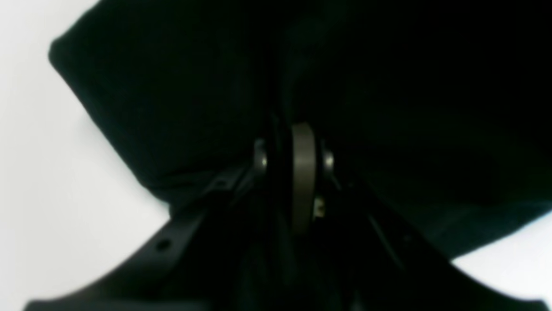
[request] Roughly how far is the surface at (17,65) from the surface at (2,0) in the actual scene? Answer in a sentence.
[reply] Measured point to point, the surface at (17,65) and the surface at (2,0) are 0.036 m apart.
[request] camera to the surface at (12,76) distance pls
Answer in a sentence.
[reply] In camera coordinates, the surface at (12,76) has a depth of 0.130 m.
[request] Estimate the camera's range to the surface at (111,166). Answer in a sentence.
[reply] Seen from the camera, the surface at (111,166) lies at a depth of 0.123 m.
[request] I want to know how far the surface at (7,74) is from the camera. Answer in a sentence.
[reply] The surface at (7,74) has a depth from the camera of 0.130 m.
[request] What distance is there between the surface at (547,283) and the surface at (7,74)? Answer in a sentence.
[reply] The straight-line distance between the surface at (547,283) and the surface at (7,74) is 0.276 m.
